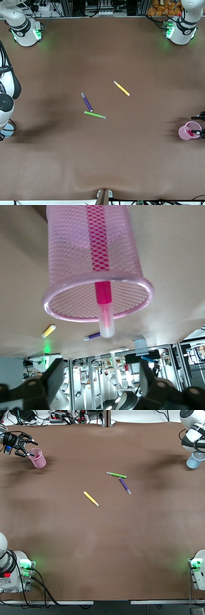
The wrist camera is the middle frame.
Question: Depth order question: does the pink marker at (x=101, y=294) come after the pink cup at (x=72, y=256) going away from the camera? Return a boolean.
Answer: true

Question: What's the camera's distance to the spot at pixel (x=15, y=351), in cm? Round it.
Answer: Looks like 89 cm.

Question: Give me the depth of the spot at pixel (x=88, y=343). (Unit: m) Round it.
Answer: About 0.94 m from the camera.

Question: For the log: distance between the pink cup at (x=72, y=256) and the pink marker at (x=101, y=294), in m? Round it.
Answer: roughly 0.05 m

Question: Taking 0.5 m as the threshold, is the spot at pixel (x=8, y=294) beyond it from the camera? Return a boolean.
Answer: false

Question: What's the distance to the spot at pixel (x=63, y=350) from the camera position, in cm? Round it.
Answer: That's 108 cm.

